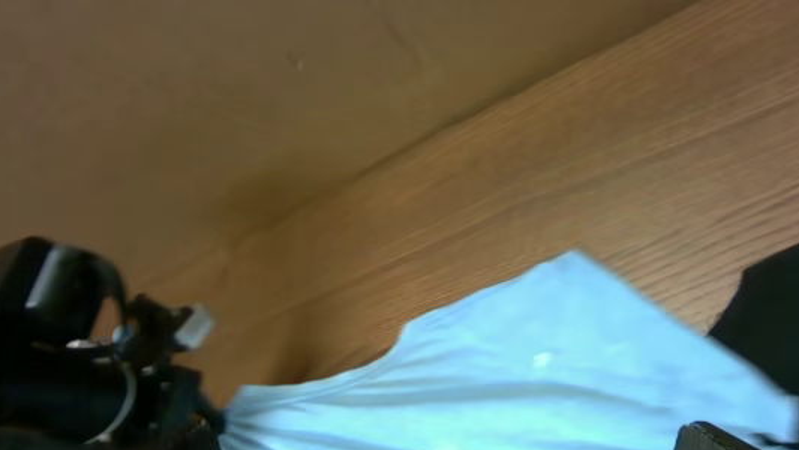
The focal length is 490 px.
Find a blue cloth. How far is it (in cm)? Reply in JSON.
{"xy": [495, 435], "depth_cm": 46.1}
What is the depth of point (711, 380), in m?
0.400
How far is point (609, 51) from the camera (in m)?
0.573
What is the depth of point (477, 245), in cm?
55.9
